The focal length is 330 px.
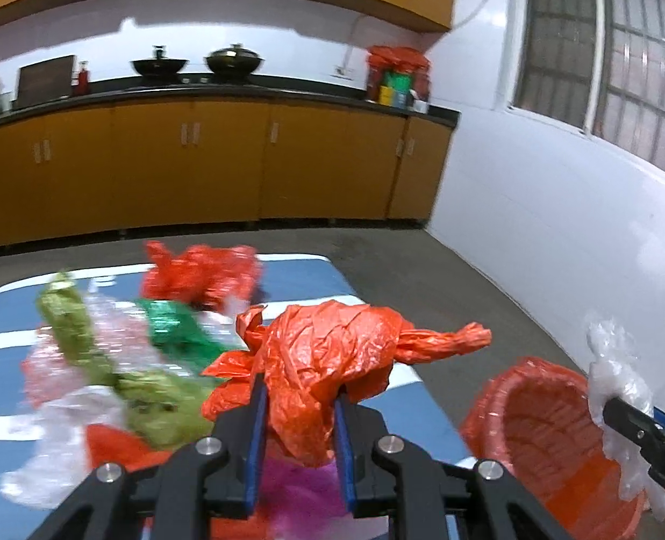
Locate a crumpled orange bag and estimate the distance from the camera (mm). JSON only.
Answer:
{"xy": [329, 355], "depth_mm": 105}

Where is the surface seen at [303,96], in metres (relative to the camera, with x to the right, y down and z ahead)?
(-0.124, -0.867, 1.478)

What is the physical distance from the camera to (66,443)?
0.426 feet

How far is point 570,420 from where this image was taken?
0.362 meters

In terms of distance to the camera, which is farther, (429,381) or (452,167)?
(452,167)

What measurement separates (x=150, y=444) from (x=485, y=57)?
2.260 m

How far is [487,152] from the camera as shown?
170.5cm

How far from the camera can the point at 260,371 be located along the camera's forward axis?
108 mm

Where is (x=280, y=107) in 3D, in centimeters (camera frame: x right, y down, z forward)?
(-23.3, -80.1, 146.7)

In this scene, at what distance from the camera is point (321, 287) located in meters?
0.459

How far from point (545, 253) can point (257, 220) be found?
152.0 centimetres

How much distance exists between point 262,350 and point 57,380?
187 mm

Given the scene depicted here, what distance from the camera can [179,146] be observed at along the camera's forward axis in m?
1.357

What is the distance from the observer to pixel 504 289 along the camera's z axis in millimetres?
1677

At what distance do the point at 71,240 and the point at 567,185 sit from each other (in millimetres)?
2526

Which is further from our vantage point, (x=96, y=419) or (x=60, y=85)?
(x=60, y=85)

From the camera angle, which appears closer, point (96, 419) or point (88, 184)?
point (96, 419)

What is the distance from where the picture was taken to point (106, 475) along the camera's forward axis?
51 mm
